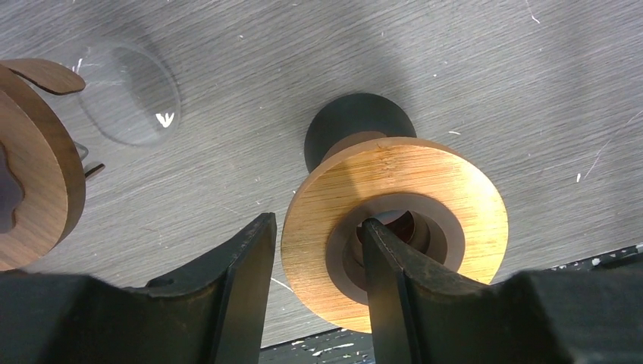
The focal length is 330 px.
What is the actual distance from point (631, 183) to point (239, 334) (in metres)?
0.365

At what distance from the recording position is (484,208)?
0.441ft

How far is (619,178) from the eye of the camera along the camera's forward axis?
0.288m

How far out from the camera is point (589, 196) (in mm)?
296

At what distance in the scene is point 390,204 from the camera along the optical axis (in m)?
0.133

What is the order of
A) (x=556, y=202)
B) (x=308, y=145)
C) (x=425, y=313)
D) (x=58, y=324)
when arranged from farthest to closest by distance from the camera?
1. (x=556, y=202)
2. (x=308, y=145)
3. (x=425, y=313)
4. (x=58, y=324)

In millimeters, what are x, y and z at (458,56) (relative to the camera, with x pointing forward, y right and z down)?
(245, 103, -96)

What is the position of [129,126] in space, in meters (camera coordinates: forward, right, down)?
(0.265, -0.157, -0.047)

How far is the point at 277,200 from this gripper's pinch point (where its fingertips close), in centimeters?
15.1

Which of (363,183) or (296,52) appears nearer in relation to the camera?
(363,183)

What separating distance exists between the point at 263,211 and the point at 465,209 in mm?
201

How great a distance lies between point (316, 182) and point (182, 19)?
0.608ft

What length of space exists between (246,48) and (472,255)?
0.670 ft

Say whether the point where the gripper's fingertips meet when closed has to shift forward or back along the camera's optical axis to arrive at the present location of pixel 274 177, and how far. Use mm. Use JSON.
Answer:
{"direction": "forward", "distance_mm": 137}

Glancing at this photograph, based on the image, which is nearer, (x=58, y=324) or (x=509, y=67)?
(x=58, y=324)

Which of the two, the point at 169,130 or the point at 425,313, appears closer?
the point at 425,313

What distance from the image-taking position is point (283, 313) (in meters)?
0.355

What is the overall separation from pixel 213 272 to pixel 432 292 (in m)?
0.051

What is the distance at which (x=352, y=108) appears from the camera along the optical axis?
0.800ft

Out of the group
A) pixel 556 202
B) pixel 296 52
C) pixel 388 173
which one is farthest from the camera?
pixel 556 202

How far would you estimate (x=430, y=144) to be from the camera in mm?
126

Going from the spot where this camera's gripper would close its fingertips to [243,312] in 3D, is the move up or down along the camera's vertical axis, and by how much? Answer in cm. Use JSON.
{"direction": "down", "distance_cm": 1.8}

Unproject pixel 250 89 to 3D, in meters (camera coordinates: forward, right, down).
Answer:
(0.254, -0.055, -0.074)

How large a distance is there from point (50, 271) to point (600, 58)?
52.7 cm

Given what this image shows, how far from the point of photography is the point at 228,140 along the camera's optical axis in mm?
272

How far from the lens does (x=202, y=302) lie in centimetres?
6.1

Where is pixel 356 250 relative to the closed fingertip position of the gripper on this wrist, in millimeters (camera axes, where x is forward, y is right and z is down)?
(5, 19, 14)
